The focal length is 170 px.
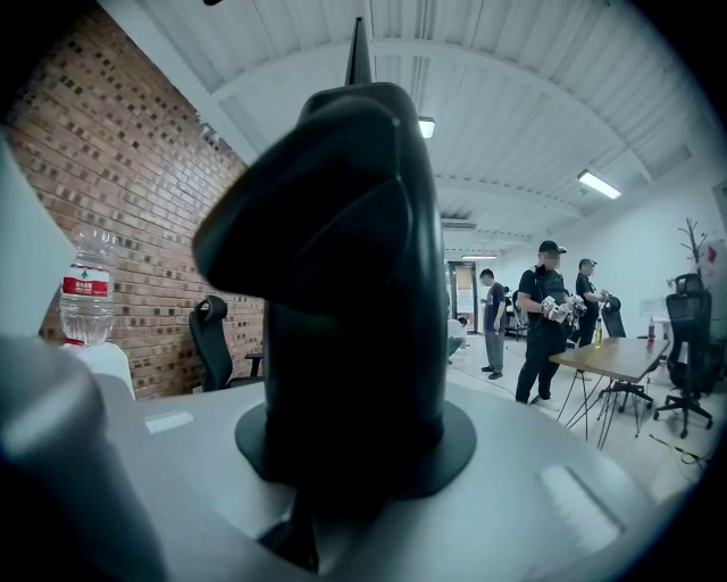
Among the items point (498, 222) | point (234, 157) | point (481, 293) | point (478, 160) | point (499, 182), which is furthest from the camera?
point (481, 293)

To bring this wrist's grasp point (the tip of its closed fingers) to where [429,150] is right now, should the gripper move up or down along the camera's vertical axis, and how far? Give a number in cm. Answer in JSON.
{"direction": "up", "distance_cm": 164.2}

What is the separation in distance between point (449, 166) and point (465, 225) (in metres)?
1.337

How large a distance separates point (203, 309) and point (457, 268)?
5309 millimetres

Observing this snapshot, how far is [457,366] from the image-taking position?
240.4cm

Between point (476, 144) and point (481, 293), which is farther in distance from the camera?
point (481, 293)

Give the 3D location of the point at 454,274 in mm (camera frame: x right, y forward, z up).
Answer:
(2714, 4502, 352)

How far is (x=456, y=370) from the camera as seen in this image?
227.1cm

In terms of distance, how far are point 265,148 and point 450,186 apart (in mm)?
2361

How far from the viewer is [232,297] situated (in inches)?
50.40

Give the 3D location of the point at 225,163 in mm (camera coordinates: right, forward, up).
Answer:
(-1123, 1016, 1035)

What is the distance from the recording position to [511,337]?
10.788 ft

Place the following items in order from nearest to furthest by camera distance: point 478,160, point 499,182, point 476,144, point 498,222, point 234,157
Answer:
1. point 234,157
2. point 476,144
3. point 478,160
4. point 499,182
5. point 498,222

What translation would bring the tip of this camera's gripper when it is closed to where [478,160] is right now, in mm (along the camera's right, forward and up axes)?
(1502, 1492, 1638)

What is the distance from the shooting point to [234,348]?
4.149ft

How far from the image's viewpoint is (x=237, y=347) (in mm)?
1310

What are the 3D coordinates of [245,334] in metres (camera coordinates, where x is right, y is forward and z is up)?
(-1.086, 1.424, -0.458)

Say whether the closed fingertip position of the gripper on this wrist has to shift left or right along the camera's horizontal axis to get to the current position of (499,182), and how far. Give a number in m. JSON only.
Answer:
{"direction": "right", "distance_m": 2.060}

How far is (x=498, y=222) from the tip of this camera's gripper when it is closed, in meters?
4.260

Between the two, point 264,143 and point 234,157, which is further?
point 264,143

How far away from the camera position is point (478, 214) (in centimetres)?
271.2

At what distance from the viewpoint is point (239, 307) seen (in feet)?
4.455

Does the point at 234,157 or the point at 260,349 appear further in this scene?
the point at 260,349

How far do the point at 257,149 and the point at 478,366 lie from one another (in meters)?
4.225

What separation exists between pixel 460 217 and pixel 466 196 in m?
0.741

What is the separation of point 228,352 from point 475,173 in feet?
11.043

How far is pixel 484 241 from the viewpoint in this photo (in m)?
3.687
